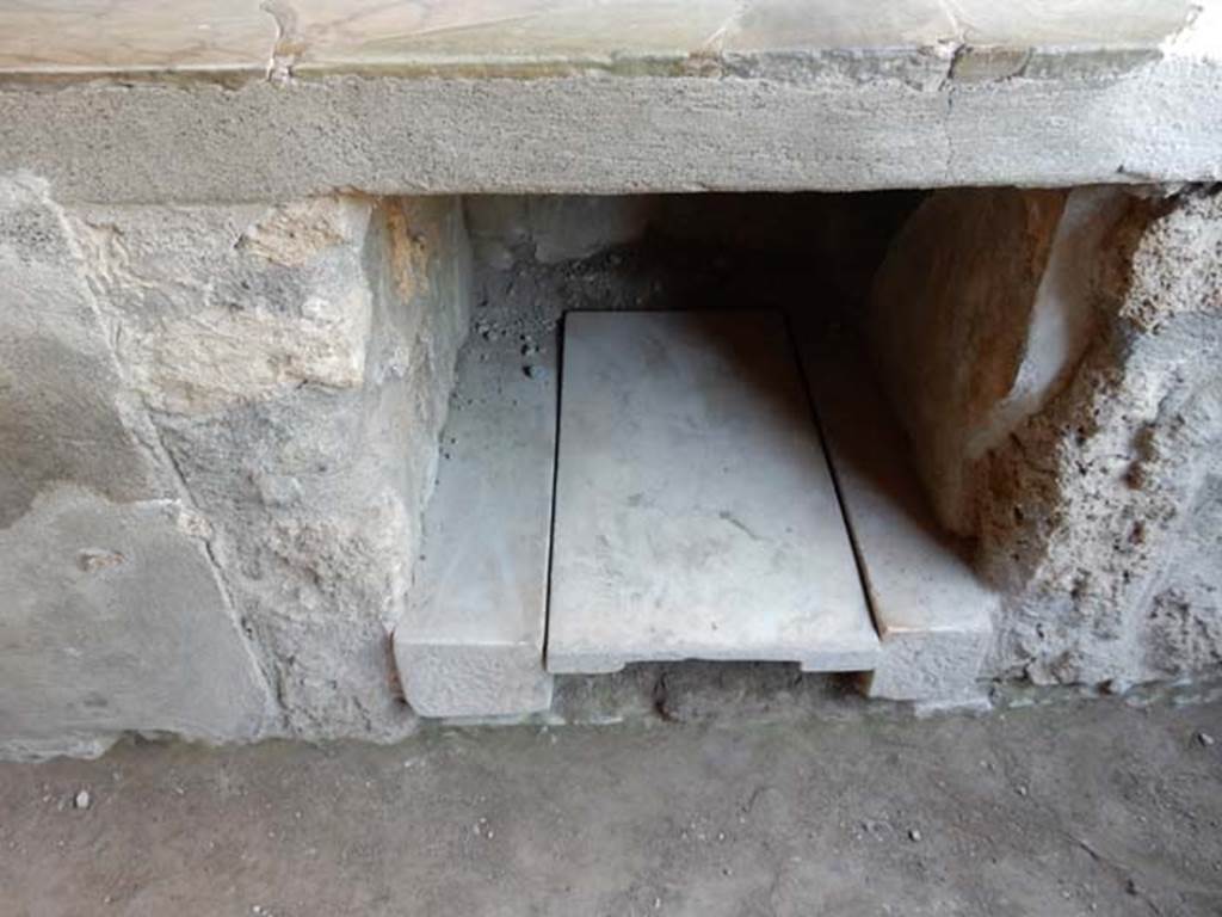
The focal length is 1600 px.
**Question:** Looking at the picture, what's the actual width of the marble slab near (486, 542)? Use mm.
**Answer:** 106 millimetres

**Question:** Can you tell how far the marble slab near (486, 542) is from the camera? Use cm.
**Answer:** 140.0 centimetres

